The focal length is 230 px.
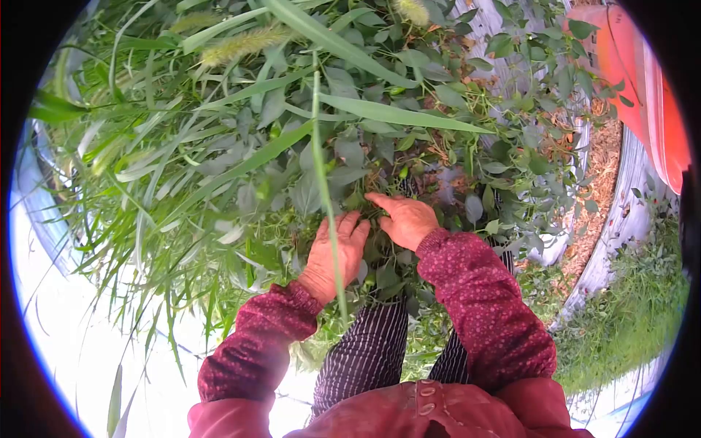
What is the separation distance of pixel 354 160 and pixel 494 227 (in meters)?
0.292

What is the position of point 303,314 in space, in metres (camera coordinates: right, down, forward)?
(-0.066, 0.123, 0.273)

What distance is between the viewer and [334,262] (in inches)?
11.92

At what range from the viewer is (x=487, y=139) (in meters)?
0.383

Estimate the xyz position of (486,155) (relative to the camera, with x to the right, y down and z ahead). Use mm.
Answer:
(284, -140, 406)

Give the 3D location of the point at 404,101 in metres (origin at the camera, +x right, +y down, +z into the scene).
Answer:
(0.080, -0.190, 0.317)

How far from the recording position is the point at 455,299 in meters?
0.251

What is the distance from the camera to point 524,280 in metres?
0.778

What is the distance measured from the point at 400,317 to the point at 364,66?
412mm

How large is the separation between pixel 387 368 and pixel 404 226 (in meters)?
0.272

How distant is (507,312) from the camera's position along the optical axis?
0.200 m

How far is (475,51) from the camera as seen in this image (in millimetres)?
316

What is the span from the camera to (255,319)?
0.902 ft

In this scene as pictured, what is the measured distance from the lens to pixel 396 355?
379 millimetres

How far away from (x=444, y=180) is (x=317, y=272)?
18.77 inches

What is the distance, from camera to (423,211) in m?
0.338
